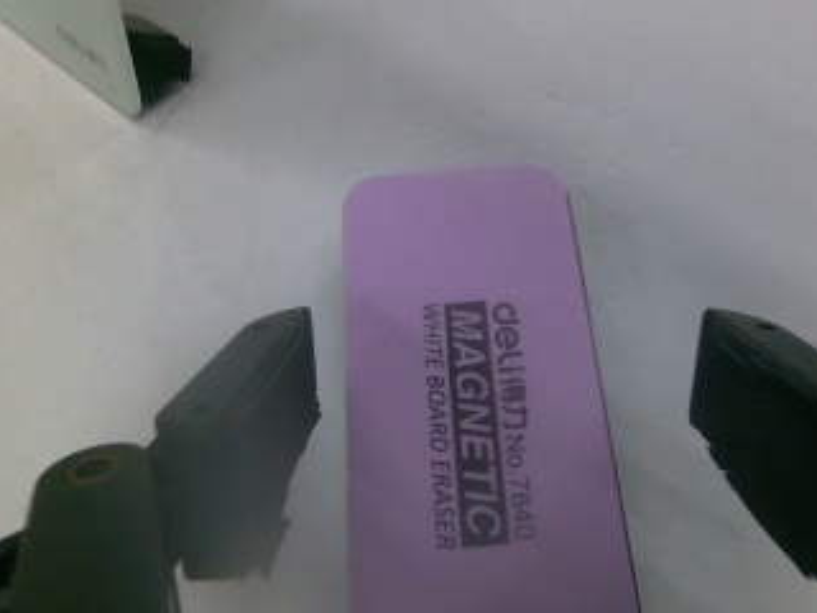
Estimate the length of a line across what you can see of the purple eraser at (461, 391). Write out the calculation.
Actual size ≈ 4.9 cm
Endpoints: (349, 394), (599, 389)
Size in the image = √((599 - 349)² + (394 - 389)²) = 250 px
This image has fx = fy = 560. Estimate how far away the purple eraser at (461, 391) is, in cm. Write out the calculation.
Distance from the camera = focal length × actual size / size in the image = 560 × 4.9 / 250 = 11.0 cm
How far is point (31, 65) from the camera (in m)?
0.171
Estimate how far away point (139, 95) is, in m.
0.157
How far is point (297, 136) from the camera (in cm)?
16.1
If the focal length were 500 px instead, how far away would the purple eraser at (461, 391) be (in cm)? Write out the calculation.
Distance from the camera = focal length × actual size / size in the image = 500 × 4.9 / 250 = 9.8 cm
